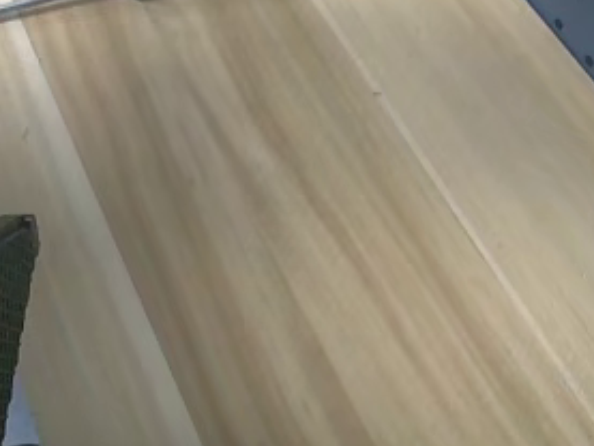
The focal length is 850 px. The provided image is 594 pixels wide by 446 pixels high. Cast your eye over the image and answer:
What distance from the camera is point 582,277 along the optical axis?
35.5 centimetres

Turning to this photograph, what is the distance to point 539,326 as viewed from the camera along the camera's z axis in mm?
344

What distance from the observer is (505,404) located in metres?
0.330

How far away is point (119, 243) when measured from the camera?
344mm

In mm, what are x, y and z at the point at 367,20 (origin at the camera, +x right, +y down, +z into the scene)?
(34, -98, 408)

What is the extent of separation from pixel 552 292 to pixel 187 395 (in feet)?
0.494

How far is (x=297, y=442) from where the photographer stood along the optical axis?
0.316m

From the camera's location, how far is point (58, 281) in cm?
33.4

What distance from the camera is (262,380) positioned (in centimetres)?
32.5

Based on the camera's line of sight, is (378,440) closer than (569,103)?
Yes

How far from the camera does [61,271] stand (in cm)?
33.7

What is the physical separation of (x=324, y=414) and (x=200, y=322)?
0.192 feet

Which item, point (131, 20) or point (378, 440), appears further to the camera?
point (131, 20)

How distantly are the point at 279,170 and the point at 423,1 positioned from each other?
12.2cm

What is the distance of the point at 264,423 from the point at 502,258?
0.391ft

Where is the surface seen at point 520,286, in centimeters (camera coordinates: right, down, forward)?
(8.9, 2.5, 35.1)

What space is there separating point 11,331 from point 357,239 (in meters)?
0.266

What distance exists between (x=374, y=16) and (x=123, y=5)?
0.122m

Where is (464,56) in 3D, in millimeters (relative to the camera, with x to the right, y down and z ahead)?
(78, -79, 402)

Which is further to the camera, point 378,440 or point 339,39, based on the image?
point 339,39

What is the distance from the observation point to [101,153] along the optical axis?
362 millimetres
